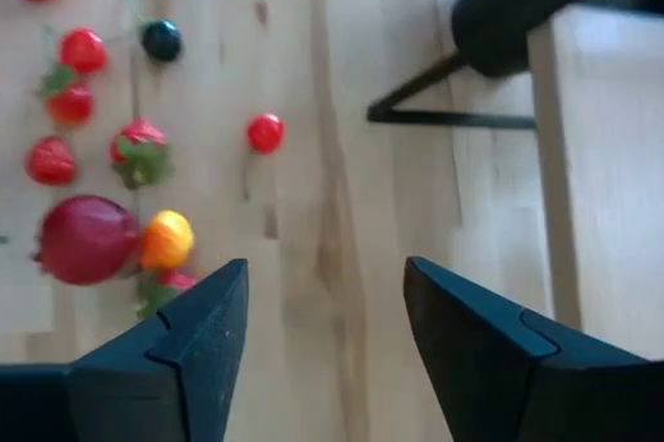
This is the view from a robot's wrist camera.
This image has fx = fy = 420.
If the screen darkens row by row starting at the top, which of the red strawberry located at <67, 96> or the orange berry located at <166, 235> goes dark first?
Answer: the red strawberry
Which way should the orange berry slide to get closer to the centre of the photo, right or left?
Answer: right
